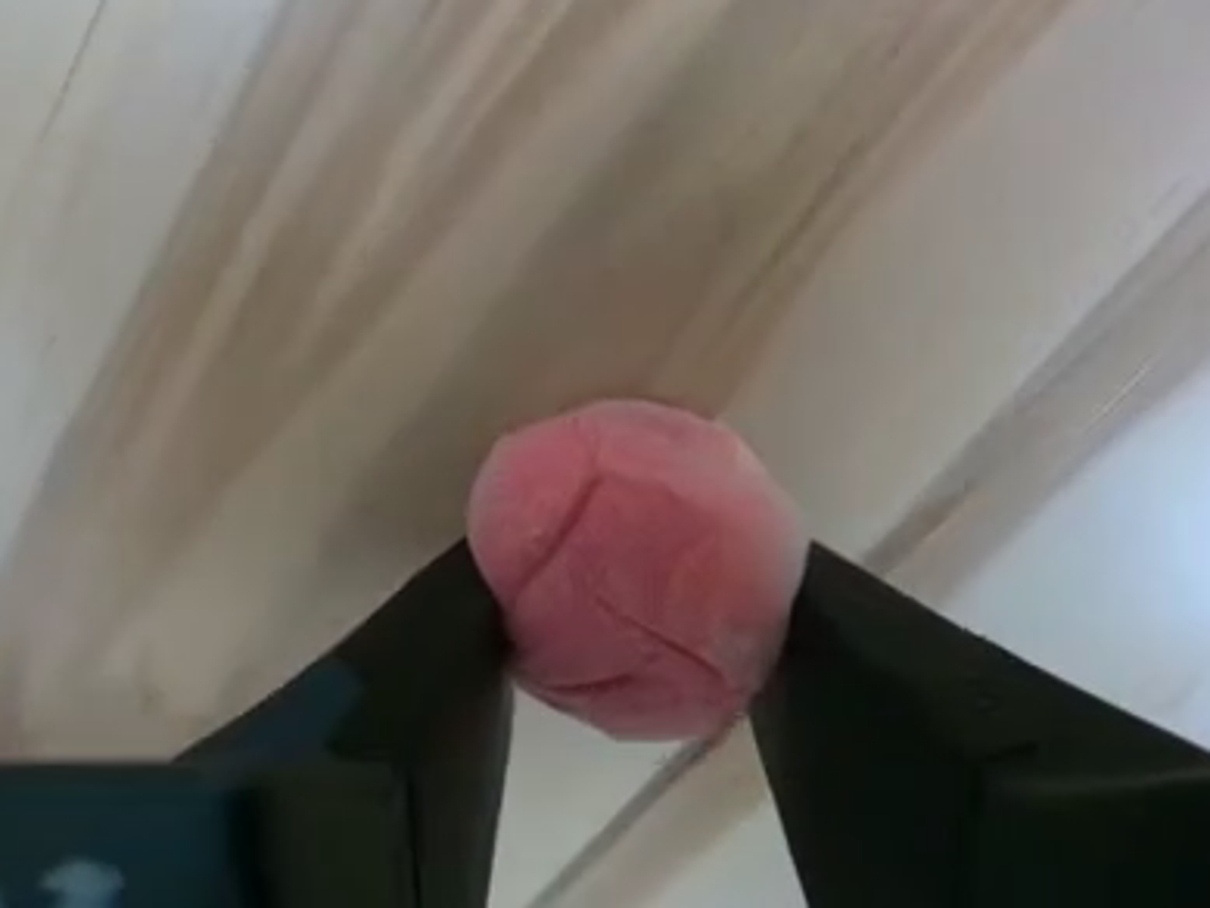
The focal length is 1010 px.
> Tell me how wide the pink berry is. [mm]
The estimated width of the pink berry is 27 millimetres.
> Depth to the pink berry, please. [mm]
Relative to the camera, the pink berry sits at a depth of 84 millimetres.
